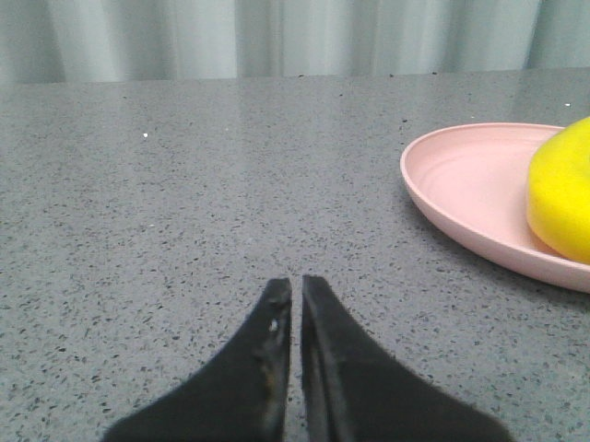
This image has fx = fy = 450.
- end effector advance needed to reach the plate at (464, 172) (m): 0.21
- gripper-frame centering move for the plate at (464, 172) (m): right by 0.12, then down by 0.02
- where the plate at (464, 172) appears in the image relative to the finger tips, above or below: above
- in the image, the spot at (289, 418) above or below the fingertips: below
